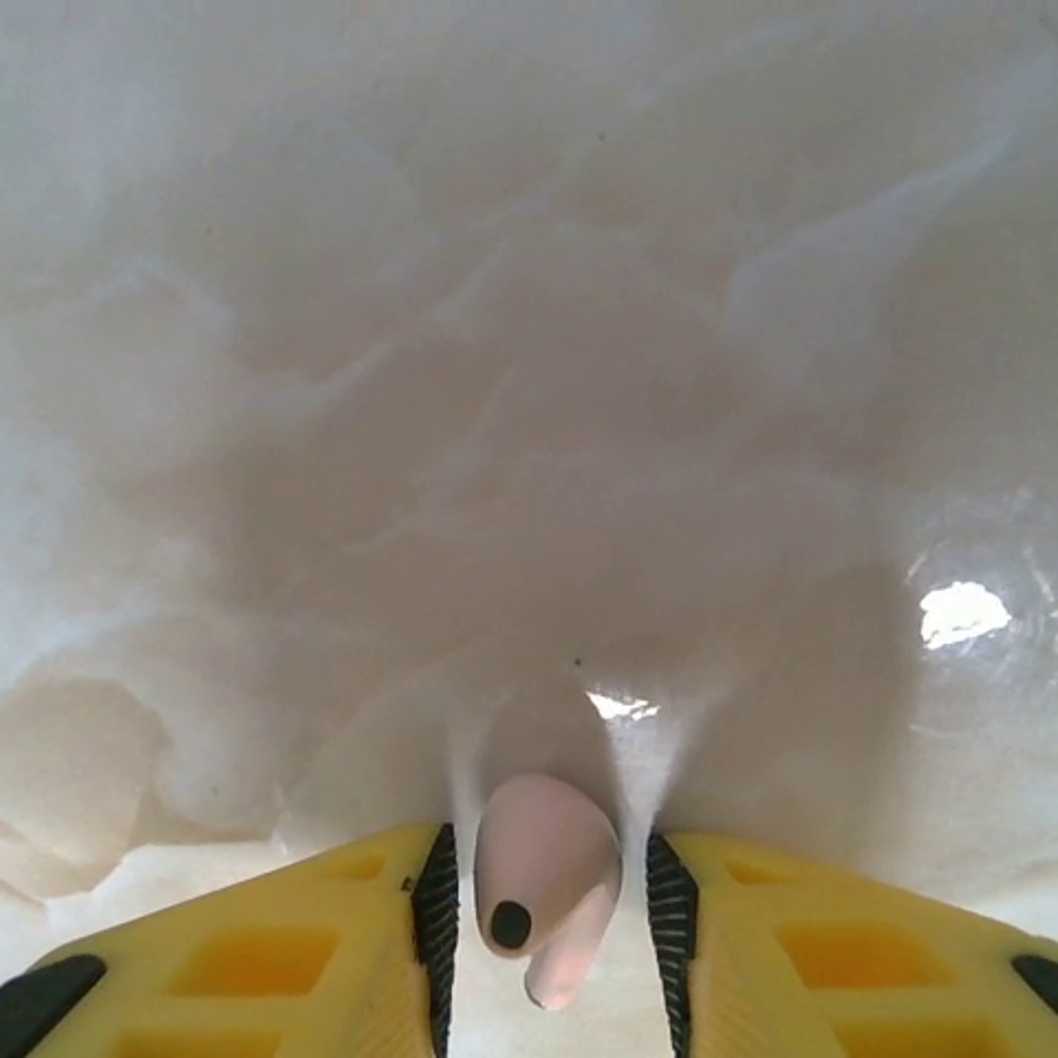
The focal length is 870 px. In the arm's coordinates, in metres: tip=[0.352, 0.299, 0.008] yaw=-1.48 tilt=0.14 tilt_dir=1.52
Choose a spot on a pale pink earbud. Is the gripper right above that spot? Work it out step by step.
Pale pink earbud: pixel (538, 882)
Where the gripper would land: (561, 865)
Error right in the image ≈ 0.000 m
Error up in the image ≈ 0.007 m
Image right, in the arm's axes = (cos(yaw), sin(yaw)) = (cos(-1.48), sin(-1.48)) = (0.091, -0.996)
Image up, in the arm's axes = (-sin(yaw), cos(yaw)) = (0.996, 0.091)
Move = error right × image right + error up × image up = 0.000 × (0.091, -0.996) + 0.007 × (0.996, 0.091) = (0.007, 0.001) m
Target = tip + move = (0.352, 0.299) + (0.007, 0.001) = (0.359, 0.300) m
Length of the move = √(0.007² + 0.001²) = 0.007 m
Lined up (within 0.02 m)? 0.007 < 0.02, so yes
